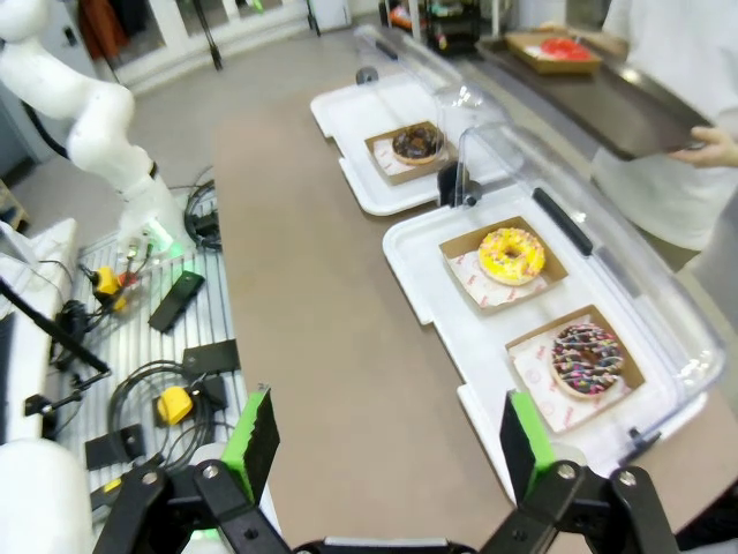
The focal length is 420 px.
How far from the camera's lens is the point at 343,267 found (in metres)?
0.642

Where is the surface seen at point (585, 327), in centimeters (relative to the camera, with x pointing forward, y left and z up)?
(47.3, -26.9, -5.1)

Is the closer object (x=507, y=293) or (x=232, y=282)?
(x=507, y=293)

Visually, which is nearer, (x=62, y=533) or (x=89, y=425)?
(x=62, y=533)

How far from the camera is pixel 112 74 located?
3062mm

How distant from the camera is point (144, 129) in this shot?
287.2 centimetres

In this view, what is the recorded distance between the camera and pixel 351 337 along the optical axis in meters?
0.568

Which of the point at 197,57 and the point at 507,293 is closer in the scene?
the point at 507,293

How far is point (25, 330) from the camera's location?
0.785 m

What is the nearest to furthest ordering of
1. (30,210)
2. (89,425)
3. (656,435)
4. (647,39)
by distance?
(656,435)
(647,39)
(89,425)
(30,210)

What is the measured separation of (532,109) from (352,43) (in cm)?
173.5

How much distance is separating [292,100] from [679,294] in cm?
96.9

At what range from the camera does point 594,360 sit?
17.58 inches

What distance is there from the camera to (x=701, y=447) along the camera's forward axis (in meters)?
0.385

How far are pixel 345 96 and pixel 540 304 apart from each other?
681 mm

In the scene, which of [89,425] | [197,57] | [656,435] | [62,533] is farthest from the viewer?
[197,57]

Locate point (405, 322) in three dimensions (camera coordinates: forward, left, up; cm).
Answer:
(56.8, -4.8, -4.9)

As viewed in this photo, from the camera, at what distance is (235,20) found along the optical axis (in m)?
3.336

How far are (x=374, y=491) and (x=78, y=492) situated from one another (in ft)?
1.054

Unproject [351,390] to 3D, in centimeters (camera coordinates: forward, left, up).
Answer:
(52.2, 2.4, -13.3)

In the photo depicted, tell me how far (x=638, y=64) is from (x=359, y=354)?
690 mm

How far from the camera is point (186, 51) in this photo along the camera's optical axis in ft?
11.014

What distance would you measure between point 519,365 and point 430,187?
340mm
